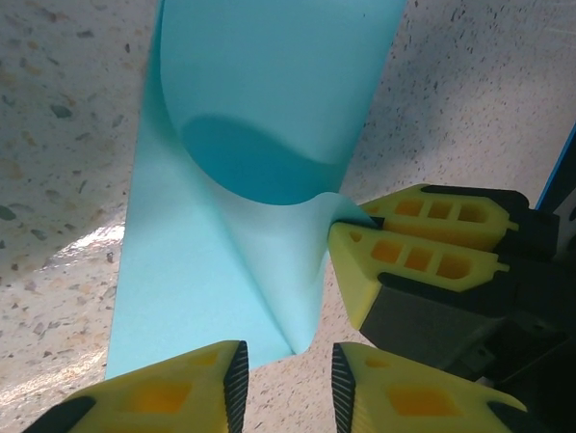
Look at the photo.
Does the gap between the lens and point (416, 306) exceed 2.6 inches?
Yes

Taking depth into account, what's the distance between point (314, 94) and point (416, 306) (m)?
0.081 meters

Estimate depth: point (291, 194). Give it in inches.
5.9 inches

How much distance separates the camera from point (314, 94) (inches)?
5.4 inches

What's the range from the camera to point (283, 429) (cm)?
24.2 centimeters

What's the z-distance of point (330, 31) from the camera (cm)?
12.9 centimeters

